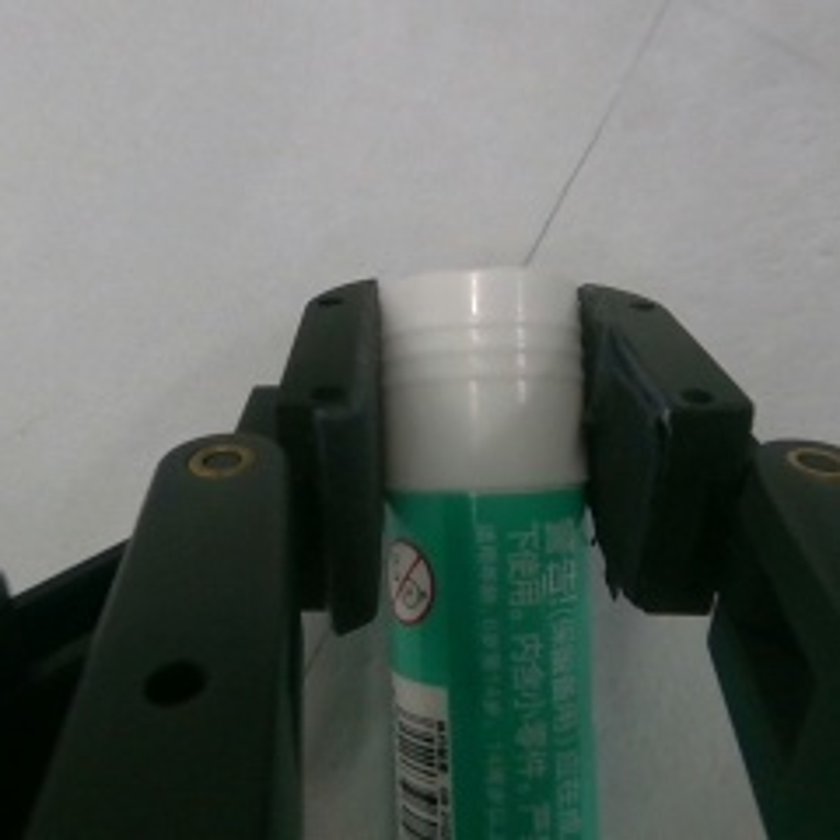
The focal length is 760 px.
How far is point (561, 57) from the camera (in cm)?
12.4
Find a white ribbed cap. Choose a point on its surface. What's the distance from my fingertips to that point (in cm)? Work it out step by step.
Where the fingertips would meet: pixel (460, 387), depth: about 10.8 cm
White ribbed cap: pixel (481, 327), depth: about 8.2 cm
Forward = object depth - fingertip depth = 8.2 - 10.8 = -2.6 cm
Right of the fingertips: about 0.1 cm
Down from the fingertips: about -0.5 cm
Straight-line distance = sqrt(forward^2 + right^2 + down^2) = sqrt((-2.6)^2 + 0.1^2 + (-0.5)^2) = 2.6 cm
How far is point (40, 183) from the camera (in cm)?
11.5
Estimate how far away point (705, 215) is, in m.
0.12
